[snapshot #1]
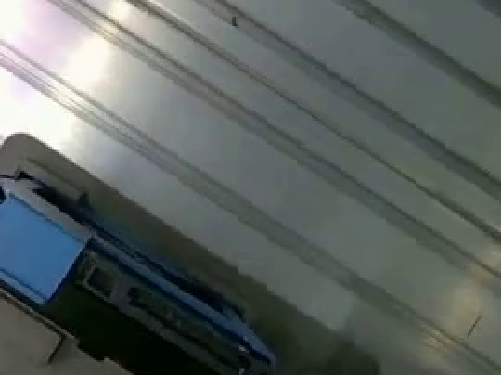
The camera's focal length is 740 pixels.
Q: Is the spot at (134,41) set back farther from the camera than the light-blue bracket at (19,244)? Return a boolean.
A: true
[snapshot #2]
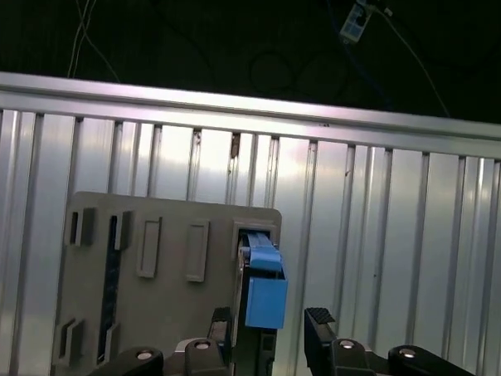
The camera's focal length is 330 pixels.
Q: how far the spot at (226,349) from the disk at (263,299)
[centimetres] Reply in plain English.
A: The straight-line distance between the spot at (226,349) and the disk at (263,299) is 5.3 cm.
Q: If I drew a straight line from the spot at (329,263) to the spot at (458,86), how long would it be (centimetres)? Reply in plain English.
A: Between the spot at (329,263) and the spot at (458,86), the distance is 120.0 cm.
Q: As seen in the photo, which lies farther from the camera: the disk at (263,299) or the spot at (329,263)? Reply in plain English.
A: Between the spot at (329,263) and the disk at (263,299), the one that lies farther from the camera is the spot at (329,263).
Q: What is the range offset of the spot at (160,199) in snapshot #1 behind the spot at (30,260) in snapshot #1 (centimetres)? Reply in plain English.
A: The spot at (160,199) in snapshot #1 is farther from the camera than the spot at (30,260) in snapshot #1 by 16.5 cm.
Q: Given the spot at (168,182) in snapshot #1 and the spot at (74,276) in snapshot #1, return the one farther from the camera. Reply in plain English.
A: Checking the spot at (168,182) in snapshot #1 against the spot at (74,276) in snapshot #1, the farther from the camera turns out to be the spot at (168,182) in snapshot #1.
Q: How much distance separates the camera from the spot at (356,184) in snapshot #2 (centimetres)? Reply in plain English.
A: From where the picture was taken, the spot at (356,184) in snapshot #2 is about 34.1 cm away.
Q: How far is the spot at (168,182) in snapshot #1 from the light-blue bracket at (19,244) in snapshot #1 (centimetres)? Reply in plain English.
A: The light-blue bracket at (19,244) in snapshot #1 lies at a distance from the spot at (168,182) in snapshot #1 of about 16.9 cm.
